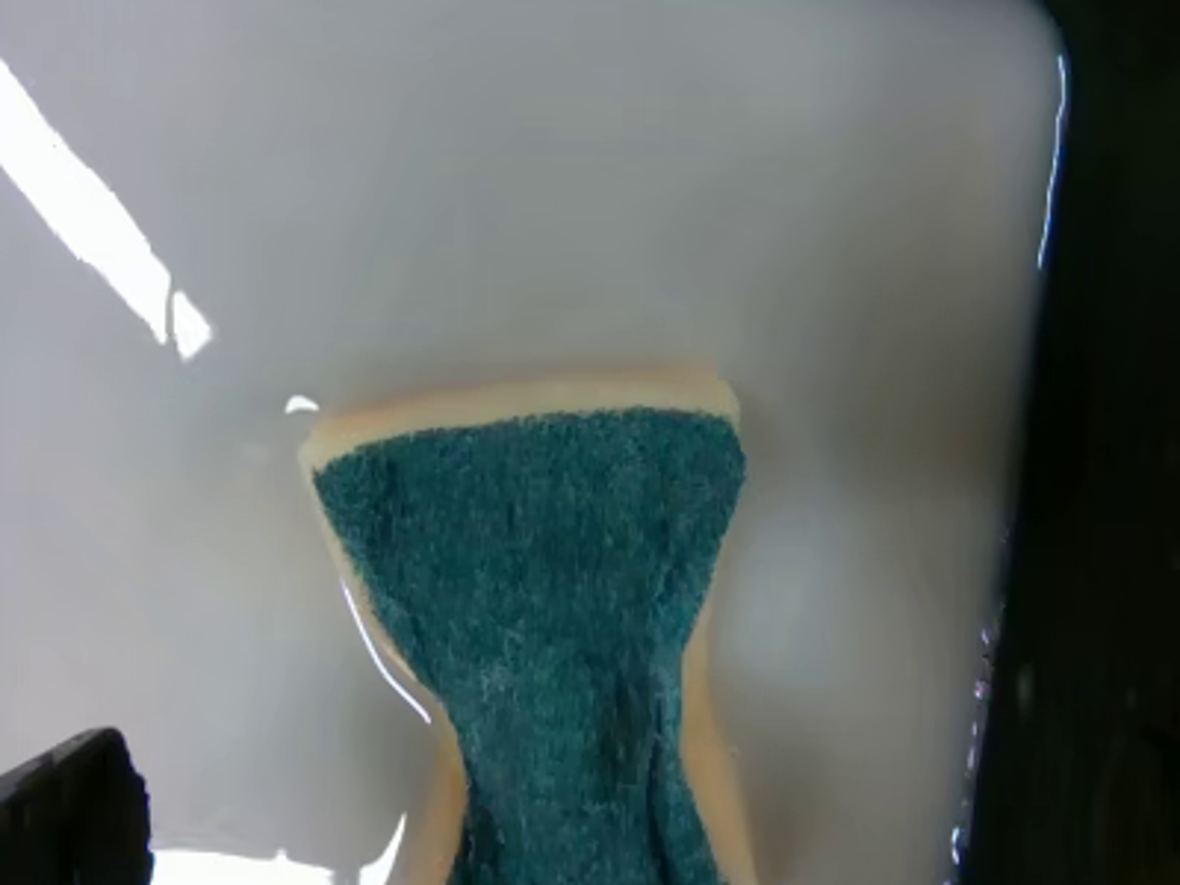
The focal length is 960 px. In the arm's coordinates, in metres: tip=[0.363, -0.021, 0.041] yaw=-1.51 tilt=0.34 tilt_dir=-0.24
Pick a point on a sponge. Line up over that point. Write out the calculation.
Sponge: at (526, 500)
Going straight down, the gripper lands at: (594, 670)
Offset right in the picture: about -0.009 m
Offset up in the picture: about 0.023 m
Picture right, in the arm's axes = (cos(yaw), sin(yaw)) = (cos(-1.51), sin(-1.51)) = (0.061, -0.998)
Picture up, in the arm's axes = (-sin(yaw), cos(yaw)) = (0.998, 0.061)
Move = offset right * picture right + offset up * picture up = -0.009 * (0.061, -0.998) + 0.023 * (0.998, 0.061) = (0.022, 0.010) m
New position = tip + move = (0.363, -0.021) + (0.022, 0.010) = (0.385, -0.011) m
Distance to move = sqrt(0.022^2 + 0.010^2) = 0.024 m
Lined up already (within 0.02 m)? 0.024 >= 0.02, so no
